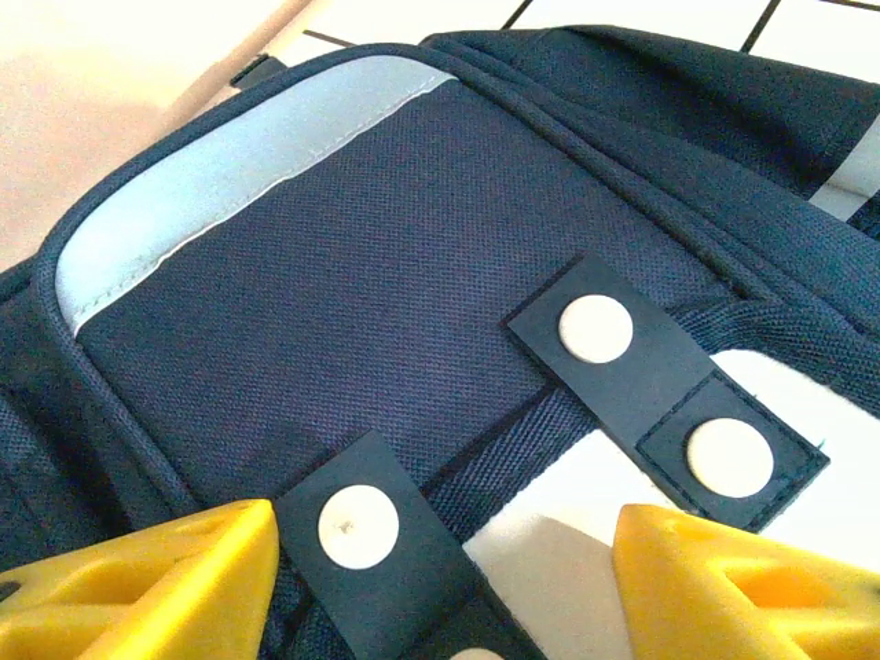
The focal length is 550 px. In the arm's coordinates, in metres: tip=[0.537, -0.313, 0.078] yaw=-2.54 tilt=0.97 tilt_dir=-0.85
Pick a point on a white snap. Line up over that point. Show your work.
White snap: at (360, 528)
Where the gripper would land: (448, 533)
Error right in the image ≈ -0.014 m
Error up in the image ≈ 0.000 m
Image right, in the arm's axes = (cos(yaw), sin(yaw)) = (cos(-2.54), sin(-2.54)) = (-0.824, -0.566)
Image up, in the arm's axes = (-sin(yaw), cos(yaw)) = (0.566, -0.824)
Move = error right × image right + error up × image up = -0.014 × (-0.824, -0.566) + 0.000 × (0.566, -0.824) = (0.012, 0.008) m
Target = tip + move = (0.537, -0.313) + (0.012, 0.008) = (0.549, -0.305) m
Length of the move = √(0.012² + 0.008²) = 0.014 m
Lined up already (within 0.02 m)? 0.014 < 0.02, so yes
